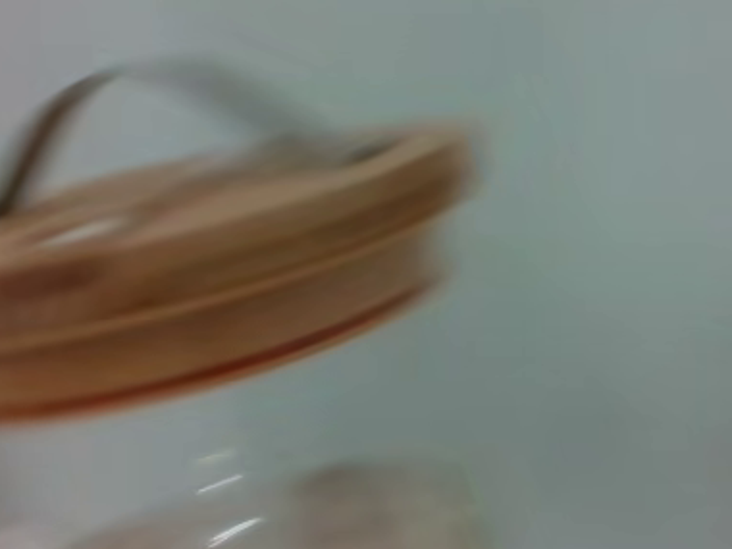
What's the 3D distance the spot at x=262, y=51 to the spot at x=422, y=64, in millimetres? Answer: 85mm.
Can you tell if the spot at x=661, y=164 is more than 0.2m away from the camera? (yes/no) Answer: Yes.
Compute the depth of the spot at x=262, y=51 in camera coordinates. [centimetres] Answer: 51.6cm.
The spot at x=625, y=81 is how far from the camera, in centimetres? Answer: 41.9cm.
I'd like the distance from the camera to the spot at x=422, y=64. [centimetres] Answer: 46.6cm.
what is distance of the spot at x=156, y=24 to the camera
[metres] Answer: 0.551m.
